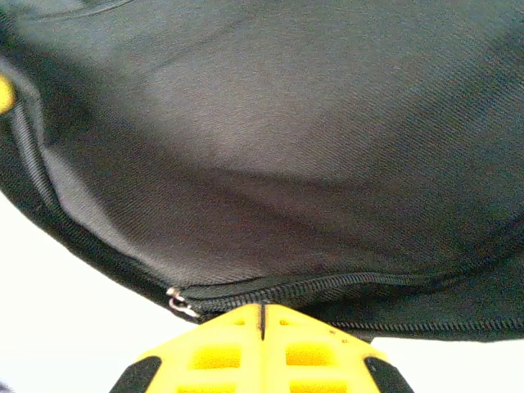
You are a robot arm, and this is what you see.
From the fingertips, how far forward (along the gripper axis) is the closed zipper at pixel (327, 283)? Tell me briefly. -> The axial distance from the jaws to the closed zipper at pixel (327, 283) is 0.035 meters.
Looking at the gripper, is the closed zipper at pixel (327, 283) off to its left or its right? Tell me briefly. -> Relative to the end effector, the closed zipper at pixel (327, 283) falls on the right.
